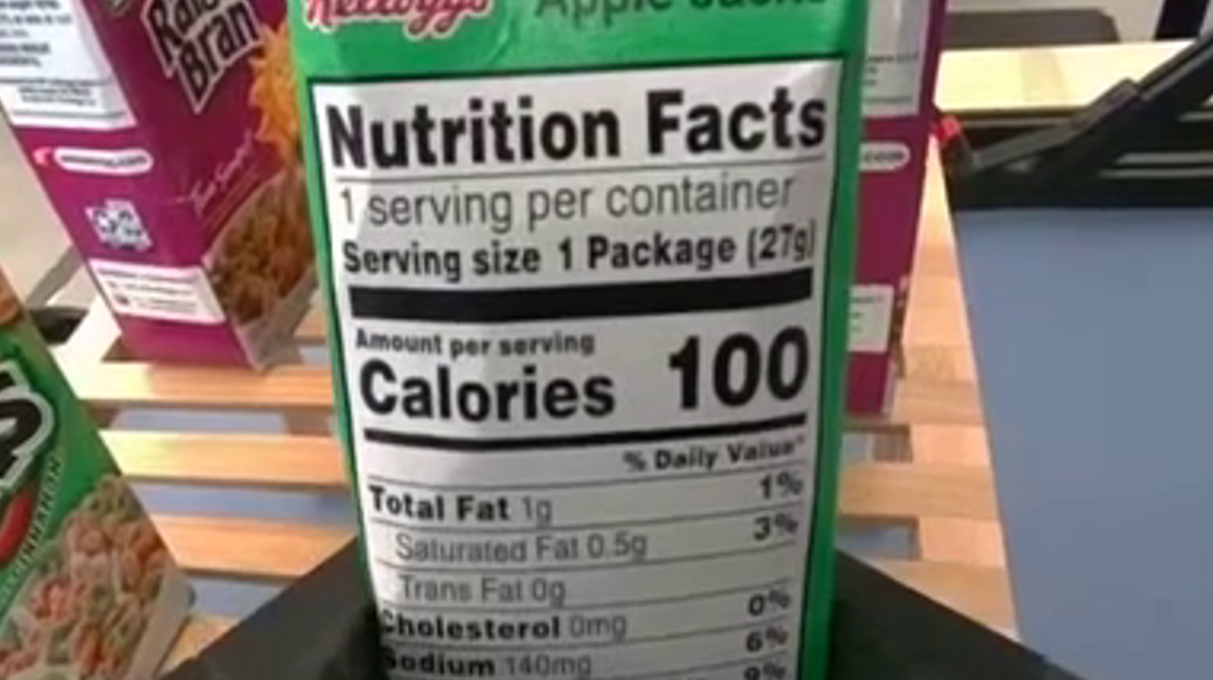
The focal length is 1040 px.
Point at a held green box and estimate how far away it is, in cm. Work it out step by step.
Location: (582, 288)
Endpoints: (336, 383), (841, 383)
Apparent size = 841 - 336 = 505 px
Physical size: about 3.5 cm
Distance from the camera = focal length * physical size / apparent size = 1040 * 3.5 / 505 = 7.2 cm
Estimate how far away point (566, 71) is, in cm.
6.3
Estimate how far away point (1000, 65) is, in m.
0.63
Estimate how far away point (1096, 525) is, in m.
0.40
